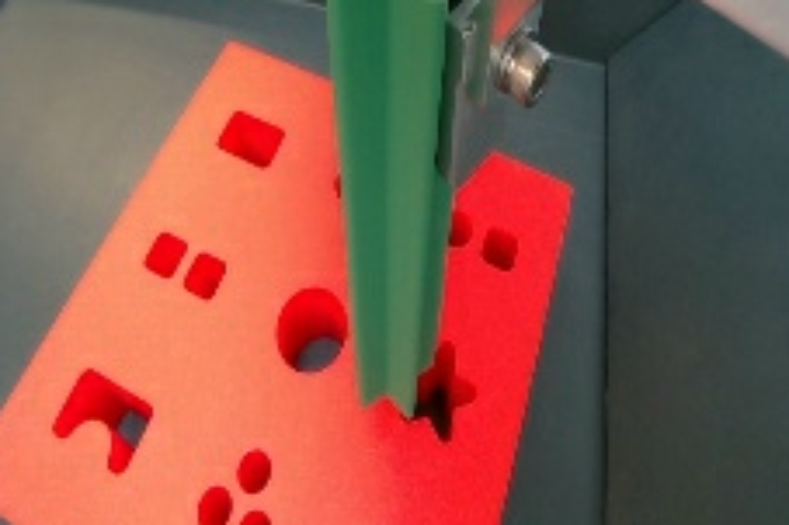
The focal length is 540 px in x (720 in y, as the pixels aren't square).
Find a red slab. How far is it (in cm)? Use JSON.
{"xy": [248, 502], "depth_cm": 23.9}
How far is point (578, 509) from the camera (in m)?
0.287
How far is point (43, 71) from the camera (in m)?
0.407
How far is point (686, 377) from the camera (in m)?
0.276
